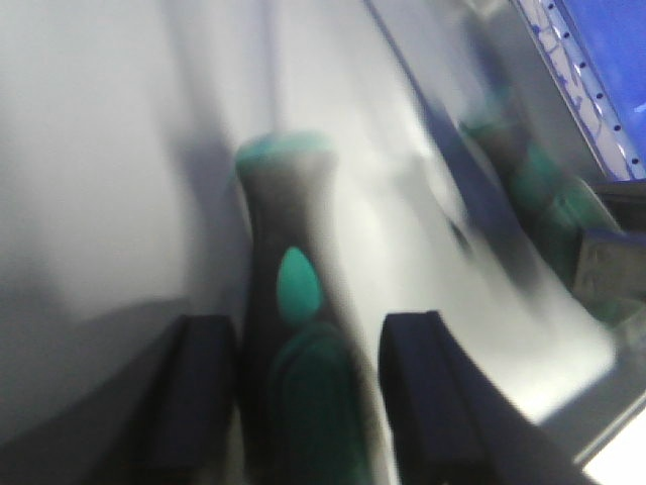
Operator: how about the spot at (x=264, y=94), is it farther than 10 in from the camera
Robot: no
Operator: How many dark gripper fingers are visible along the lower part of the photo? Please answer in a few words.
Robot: Two gripper fingers
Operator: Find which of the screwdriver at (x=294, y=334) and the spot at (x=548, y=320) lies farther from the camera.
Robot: Probably the spot at (x=548, y=320).
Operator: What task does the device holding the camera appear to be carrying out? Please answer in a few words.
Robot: Grasping a black and green object
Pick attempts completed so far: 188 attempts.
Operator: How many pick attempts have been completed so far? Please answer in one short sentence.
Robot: So far, 188 pick attempts have been completed.
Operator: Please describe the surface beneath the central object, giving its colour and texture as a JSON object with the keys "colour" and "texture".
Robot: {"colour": "pale grey", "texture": "smooth"}
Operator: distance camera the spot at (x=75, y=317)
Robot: It's roughly 4.6 in from the lens.
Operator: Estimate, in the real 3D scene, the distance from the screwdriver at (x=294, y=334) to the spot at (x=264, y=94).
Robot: Close to 3.9 in.
